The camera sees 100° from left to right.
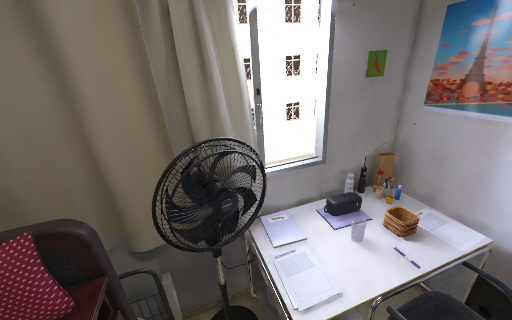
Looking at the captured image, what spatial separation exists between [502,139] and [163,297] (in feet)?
6.237

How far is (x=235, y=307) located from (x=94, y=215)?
3.826 feet

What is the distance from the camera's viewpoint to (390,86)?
143.5cm

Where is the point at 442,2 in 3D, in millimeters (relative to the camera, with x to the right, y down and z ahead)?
(1032, -872, 1185)

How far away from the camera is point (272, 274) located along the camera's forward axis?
3.365 feet

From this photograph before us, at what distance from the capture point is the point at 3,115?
771 mm

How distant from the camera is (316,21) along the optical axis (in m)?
13.569

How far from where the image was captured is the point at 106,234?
113.5 centimetres

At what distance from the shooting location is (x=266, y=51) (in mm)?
13205

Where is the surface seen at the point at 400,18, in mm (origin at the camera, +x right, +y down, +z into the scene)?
(862, -844, 1276)

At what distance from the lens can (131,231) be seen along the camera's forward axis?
1082 mm

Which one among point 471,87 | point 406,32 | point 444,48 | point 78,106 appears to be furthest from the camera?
point 406,32

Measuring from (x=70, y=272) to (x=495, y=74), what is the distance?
1931mm

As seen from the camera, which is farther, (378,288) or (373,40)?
(373,40)

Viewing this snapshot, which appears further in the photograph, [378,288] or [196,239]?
[378,288]

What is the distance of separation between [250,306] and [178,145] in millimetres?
1338

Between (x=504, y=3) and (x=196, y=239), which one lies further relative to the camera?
(x=504, y=3)

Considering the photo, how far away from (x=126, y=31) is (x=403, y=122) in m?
1.717

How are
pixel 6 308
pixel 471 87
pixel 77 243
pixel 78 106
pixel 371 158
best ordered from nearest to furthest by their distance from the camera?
pixel 6 308 < pixel 77 243 < pixel 78 106 < pixel 471 87 < pixel 371 158

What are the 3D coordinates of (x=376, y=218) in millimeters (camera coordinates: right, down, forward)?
(750, 364, 1333)

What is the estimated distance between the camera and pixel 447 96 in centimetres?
124.5

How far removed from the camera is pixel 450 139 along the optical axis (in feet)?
4.183

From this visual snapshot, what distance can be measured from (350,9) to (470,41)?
630mm
